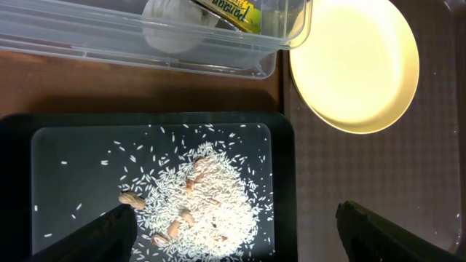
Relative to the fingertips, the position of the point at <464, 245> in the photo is lower.
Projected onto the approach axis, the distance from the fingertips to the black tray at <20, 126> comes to 118 millimetres.
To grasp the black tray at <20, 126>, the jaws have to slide left.
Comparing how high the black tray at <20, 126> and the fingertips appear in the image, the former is higher.
